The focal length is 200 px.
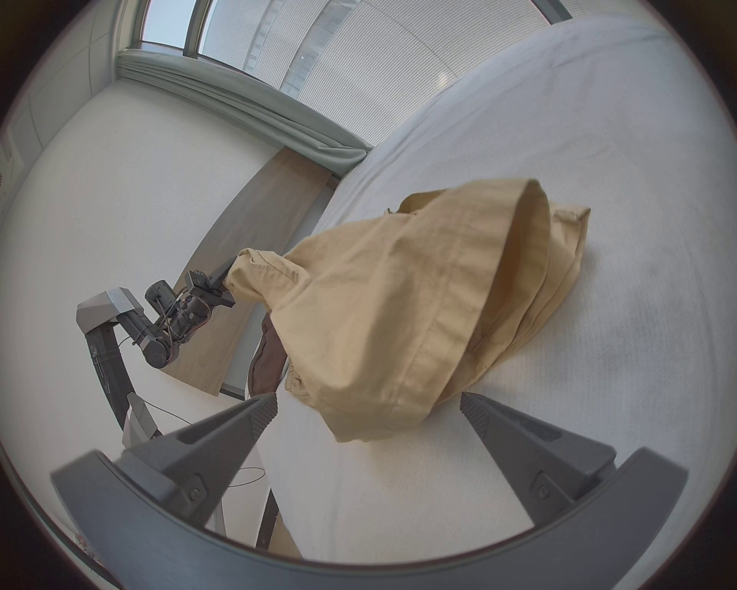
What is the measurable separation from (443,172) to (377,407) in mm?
308

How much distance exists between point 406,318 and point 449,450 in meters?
0.093

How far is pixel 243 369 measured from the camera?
0.806 metres

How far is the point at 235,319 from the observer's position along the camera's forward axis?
82.0 cm

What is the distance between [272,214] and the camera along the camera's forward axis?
99.8cm

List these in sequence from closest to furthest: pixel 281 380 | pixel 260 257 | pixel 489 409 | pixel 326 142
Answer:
pixel 489 409 < pixel 260 257 < pixel 281 380 < pixel 326 142

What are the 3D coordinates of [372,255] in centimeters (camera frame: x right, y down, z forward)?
(0.3, -2.9, 14.4)

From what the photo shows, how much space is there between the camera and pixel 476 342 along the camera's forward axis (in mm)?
115

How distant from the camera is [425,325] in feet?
0.289

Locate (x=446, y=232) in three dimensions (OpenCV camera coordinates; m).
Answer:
(0.036, -0.029, 0.085)

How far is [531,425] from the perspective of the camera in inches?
1.94

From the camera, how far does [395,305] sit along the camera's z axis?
0.090m

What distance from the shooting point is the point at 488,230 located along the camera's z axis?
74mm

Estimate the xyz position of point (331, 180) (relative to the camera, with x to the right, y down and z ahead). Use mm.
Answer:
(-258, -806, 1266)

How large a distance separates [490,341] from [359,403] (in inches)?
3.35

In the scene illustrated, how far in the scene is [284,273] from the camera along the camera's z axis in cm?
23.5

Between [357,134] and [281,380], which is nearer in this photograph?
[281,380]

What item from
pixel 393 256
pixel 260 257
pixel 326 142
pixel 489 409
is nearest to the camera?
pixel 489 409

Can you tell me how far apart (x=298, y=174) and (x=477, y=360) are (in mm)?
1389

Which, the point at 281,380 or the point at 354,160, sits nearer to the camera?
the point at 281,380

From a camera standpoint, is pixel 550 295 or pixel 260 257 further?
pixel 260 257

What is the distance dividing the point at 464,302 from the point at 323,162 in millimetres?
1362

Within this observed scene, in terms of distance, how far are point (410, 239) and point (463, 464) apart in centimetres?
13.2
